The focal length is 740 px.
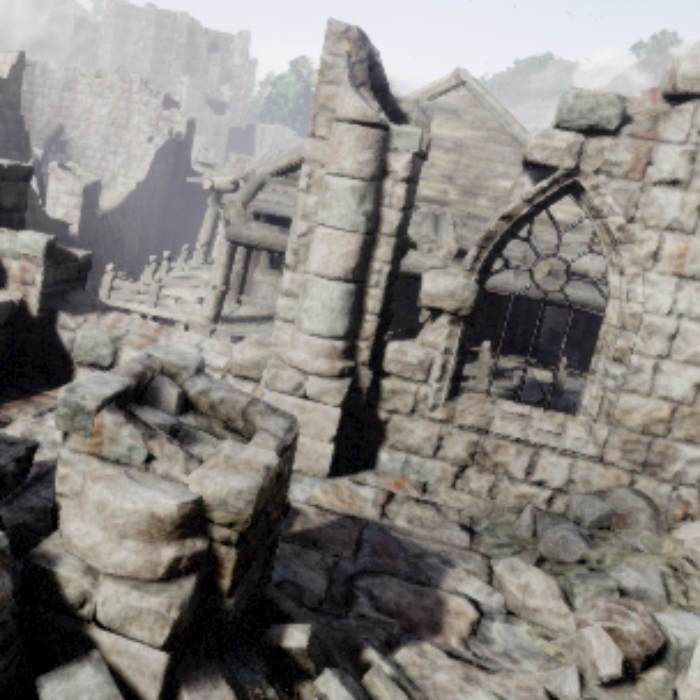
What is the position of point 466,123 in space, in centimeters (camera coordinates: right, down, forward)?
(259, -521, 1692)

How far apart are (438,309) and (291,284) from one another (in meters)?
1.85

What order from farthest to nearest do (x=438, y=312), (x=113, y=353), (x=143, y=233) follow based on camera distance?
(x=143, y=233) > (x=113, y=353) > (x=438, y=312)

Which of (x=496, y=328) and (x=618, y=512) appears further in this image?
(x=496, y=328)

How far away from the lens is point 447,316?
9303mm

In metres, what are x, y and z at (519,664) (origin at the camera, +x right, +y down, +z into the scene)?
(1.38, 2.61, 6.57)

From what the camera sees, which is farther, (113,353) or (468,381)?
(468,381)

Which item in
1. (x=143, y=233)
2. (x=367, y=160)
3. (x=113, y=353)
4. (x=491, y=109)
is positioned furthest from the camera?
(x=143, y=233)

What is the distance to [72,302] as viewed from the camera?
34.7 ft

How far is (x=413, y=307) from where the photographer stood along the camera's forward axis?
17540 mm

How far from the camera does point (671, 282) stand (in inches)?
348

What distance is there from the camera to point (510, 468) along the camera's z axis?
31.5 ft

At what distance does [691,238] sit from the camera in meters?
8.71

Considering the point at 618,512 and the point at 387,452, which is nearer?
the point at 618,512

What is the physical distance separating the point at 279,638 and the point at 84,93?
33481 millimetres

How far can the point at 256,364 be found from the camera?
9784mm

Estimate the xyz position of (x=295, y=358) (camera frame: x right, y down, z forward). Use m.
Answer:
(-0.69, 0.08, 9.05)

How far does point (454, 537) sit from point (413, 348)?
232cm

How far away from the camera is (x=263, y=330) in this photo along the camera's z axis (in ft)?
51.5

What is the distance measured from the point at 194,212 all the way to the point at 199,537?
105 feet

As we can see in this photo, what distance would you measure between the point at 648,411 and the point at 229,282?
9193 mm

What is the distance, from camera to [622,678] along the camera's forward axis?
6.70m

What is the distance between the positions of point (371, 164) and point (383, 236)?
89 centimetres
